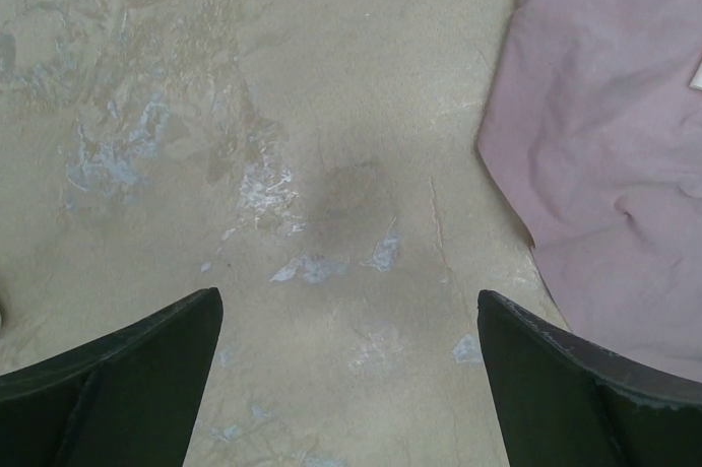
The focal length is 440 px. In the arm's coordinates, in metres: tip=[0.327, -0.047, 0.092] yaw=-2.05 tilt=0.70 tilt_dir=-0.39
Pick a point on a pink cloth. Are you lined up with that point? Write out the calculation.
Pink cloth: pixel (640, 167)
Going straight down, the gripper lands at: (366, 250)
Error right in the picture: about 0.135 m
Error up in the picture: about 0.044 m
Picture right, in the arm's axes = (cos(yaw), sin(yaw)) = (cos(-2.05), sin(-2.05)) = (-0.461, -0.887)
Picture up, in the arm's axes = (-sin(yaw), cos(yaw)) = (0.887, -0.461)
Move = error right * picture right + error up * picture up = 0.135 * (-0.461, -0.887) + 0.044 * (0.887, -0.461) = (-0.023, -0.140) m
Target = tip + move = (0.327, -0.047) + (-0.023, -0.140) = (0.304, -0.187) m
Length of the move = sqrt((-0.023)^2 + (-0.140)^2) = 0.142 m
Lined up (within 0.02 m)? 0.142 >= 0.02, so no
